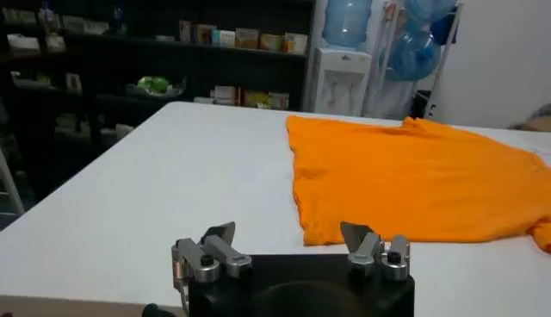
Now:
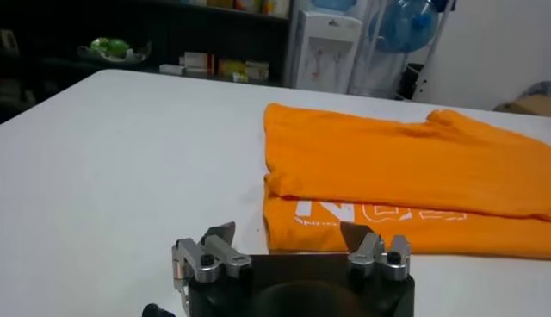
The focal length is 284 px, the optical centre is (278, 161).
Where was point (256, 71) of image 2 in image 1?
[278, 101]
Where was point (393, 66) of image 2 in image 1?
[403, 94]
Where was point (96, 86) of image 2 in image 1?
[171, 113]
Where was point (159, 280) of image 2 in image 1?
[243, 215]
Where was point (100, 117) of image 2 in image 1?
[180, 133]
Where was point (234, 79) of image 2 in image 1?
[259, 108]
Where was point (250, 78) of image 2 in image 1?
[272, 107]
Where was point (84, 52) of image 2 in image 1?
[132, 89]
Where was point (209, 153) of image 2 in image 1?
[258, 155]
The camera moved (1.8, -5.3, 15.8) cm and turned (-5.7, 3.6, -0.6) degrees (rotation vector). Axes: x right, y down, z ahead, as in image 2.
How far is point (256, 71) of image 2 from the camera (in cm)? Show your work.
In image 1: (278, 101)
Lens distortion: small
Corrected for the turn = (278, 101) rotated by (5.7, -3.6, 0.6) degrees = (261, 71)
Shift in x = 261 - 256 = 5 px, too small to triangulate
Depth ≈ 175.5 cm
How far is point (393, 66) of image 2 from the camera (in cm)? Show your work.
In image 1: (403, 94)
Lens distortion: small
Corrected for the turn = (403, 94) rotated by (5.7, -3.6, 0.6) degrees = (386, 67)
Shift in x = 386 - 393 = -7 px, too small to triangulate
Depth ≈ 190.5 cm
